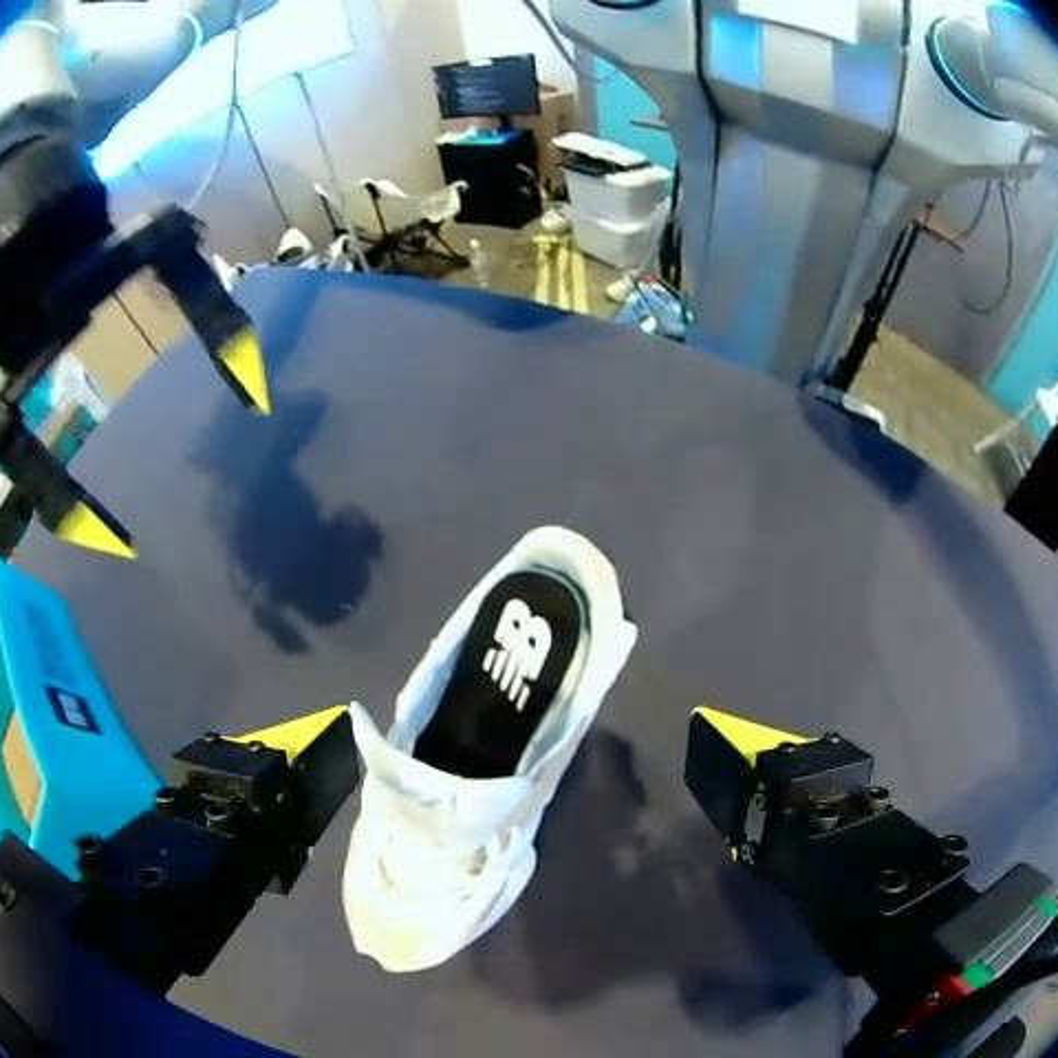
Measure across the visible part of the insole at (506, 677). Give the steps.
Physical span ~ 5.7 cm
Edge pixels: (459, 655), (552, 700)
Span in the image = sqrt((552 - 459)**2 + (700 - 655)**2) = 103 px
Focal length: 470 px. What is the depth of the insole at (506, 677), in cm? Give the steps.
Depth = focal length * physical span / span in the image = 470 * 5.7 / 103 = 26.0 cm
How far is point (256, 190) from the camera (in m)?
1.305
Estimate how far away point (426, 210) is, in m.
1.577
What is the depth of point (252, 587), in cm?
36.4
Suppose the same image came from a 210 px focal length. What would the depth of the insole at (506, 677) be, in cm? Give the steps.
Depth = focal length * physical span / span in the image = 210 * 5.7 / 103 = 11.6 cm
